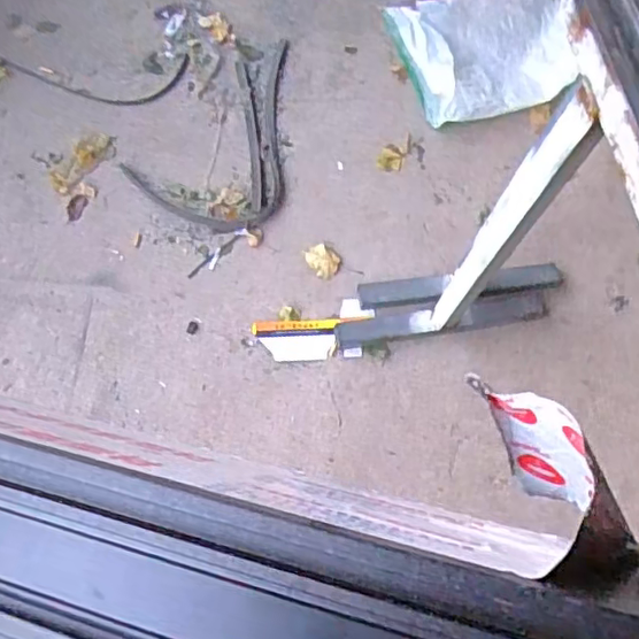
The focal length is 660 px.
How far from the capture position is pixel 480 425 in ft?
4.92

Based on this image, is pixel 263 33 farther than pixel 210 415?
Yes

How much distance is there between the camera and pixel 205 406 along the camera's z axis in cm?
149.7

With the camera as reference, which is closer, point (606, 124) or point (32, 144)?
point (606, 124)

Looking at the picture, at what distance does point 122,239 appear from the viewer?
1.63 m

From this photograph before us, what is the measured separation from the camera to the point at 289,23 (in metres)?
1.90

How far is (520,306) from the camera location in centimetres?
159.3

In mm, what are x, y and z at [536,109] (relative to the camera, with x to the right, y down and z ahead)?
(604, -585, 1831)

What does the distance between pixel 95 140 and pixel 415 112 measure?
2.842 ft

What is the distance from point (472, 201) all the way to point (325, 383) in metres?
0.63

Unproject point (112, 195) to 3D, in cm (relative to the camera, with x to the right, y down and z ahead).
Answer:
(-53.0, -31.6, 167.8)

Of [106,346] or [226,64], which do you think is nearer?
[106,346]

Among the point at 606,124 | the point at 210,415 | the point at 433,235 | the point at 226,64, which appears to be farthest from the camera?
the point at 226,64

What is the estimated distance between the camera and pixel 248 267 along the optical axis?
1.62 m

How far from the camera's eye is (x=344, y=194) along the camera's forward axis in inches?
67.49

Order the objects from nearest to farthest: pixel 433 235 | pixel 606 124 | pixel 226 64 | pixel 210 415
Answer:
pixel 606 124
pixel 210 415
pixel 433 235
pixel 226 64

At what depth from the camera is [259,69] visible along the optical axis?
185.9cm

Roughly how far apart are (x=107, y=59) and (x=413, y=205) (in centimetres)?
97.1

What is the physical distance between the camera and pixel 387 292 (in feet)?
5.23

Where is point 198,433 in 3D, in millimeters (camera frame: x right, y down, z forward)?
(-270, 255, 1463)

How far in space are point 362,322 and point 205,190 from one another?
54.0cm

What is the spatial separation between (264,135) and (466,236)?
1.998 feet

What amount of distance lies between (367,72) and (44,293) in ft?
3.48
